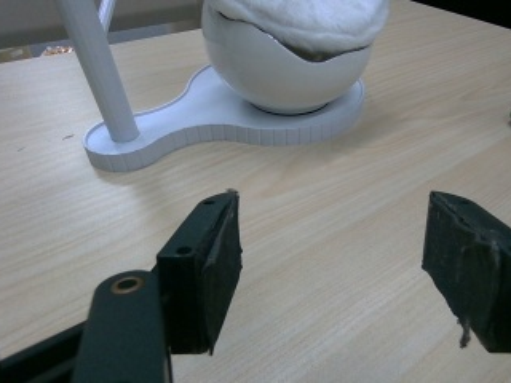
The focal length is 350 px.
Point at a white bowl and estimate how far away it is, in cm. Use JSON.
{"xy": [286, 83], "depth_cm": 24.0}
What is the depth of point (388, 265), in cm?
19.2
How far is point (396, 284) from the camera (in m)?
0.18
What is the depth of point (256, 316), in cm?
16.7
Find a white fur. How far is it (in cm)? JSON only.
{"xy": [320, 26], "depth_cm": 22.5}
